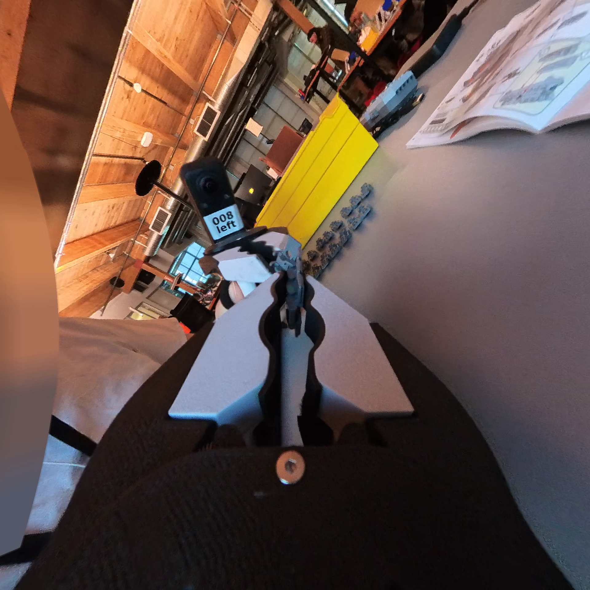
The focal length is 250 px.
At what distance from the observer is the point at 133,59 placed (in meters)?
3.564

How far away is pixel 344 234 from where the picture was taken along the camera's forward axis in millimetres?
316

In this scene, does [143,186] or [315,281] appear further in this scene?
[143,186]

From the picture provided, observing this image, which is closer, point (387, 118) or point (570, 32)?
point (570, 32)

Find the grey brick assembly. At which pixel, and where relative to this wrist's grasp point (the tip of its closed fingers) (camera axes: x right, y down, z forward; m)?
[293,287], offset (0.001, 0.009, -0.024)

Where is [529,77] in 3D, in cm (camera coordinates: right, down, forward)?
(14.1, -13.1, 14.9)

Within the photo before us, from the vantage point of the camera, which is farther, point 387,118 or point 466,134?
point 387,118

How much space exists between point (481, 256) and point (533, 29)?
0.182 metres

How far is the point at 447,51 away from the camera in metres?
0.367

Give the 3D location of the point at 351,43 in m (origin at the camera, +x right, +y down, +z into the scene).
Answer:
(0.523, -2.344, 2.309)

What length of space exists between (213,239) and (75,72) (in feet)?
12.196

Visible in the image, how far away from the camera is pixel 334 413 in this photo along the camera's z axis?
6.9 centimetres

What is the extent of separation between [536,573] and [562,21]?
0.259 meters

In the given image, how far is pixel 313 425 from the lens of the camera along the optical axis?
178mm

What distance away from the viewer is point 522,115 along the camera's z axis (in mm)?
147

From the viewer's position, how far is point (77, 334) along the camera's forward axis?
1.108ft

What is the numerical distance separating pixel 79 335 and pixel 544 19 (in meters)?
0.545

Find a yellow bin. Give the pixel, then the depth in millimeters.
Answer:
(322, 178), 428 millimeters

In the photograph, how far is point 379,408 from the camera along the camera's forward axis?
0.065 m
